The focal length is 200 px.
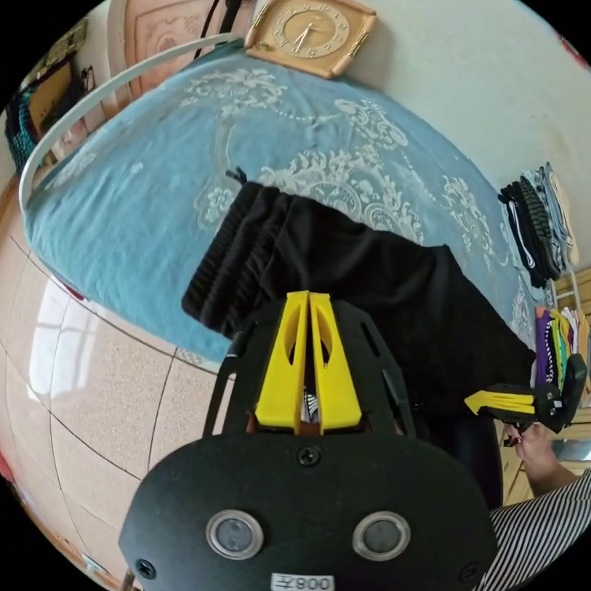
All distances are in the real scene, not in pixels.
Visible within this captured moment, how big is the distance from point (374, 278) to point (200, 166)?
0.364 meters

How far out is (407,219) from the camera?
1.330ft

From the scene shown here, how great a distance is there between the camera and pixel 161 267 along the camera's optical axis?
25.3 centimetres

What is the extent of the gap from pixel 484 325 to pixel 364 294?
0.402 metres

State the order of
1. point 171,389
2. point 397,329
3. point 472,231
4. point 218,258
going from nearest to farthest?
point 218,258 < point 397,329 < point 472,231 < point 171,389

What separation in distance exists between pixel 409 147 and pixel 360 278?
0.580 metres

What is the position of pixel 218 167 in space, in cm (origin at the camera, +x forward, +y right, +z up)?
(31.6, -14.2, 23.1)

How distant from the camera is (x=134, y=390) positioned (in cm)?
69.0

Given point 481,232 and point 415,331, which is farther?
point 481,232

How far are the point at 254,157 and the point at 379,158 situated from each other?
32.8cm

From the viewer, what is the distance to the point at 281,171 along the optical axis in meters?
0.347

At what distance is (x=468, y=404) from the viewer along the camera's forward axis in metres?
0.319

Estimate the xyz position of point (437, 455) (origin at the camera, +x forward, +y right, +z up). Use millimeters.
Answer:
(40, 42, -48)

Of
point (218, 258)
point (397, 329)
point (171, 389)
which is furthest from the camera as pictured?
point (171, 389)

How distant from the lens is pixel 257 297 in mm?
229

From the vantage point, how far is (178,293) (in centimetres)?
25.3

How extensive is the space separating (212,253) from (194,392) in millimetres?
788

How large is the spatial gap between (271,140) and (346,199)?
0.207 m

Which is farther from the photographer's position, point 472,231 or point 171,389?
point 171,389

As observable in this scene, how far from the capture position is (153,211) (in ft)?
0.877

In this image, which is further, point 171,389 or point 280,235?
point 171,389

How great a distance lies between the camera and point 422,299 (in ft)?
1.100

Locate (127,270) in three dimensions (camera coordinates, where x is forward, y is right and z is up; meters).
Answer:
(0.240, -0.246, 0.039)
